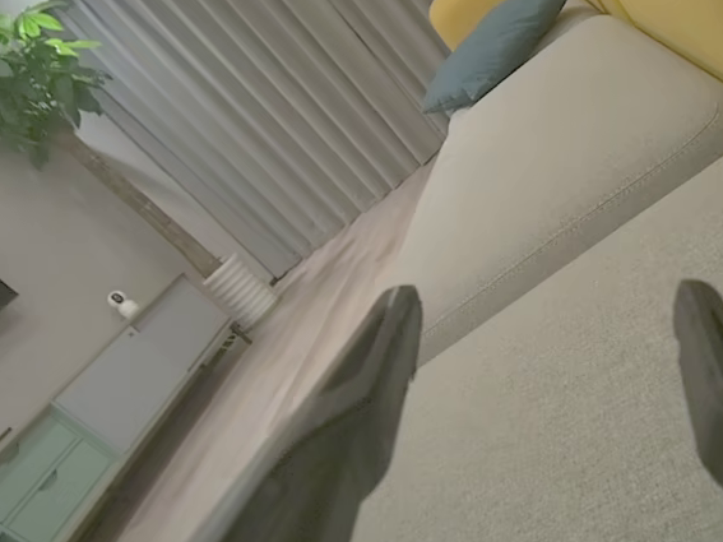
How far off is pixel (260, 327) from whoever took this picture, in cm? Pixel (260, 327) sits about 363.5 centimeters away.
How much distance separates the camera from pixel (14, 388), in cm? It's 297.3 centimeters away.
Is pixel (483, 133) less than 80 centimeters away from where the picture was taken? No.
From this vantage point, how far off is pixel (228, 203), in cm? Roughly 443.6 centimeters.
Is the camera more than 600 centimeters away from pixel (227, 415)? No.
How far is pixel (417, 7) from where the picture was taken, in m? 3.615 meters from the camera.
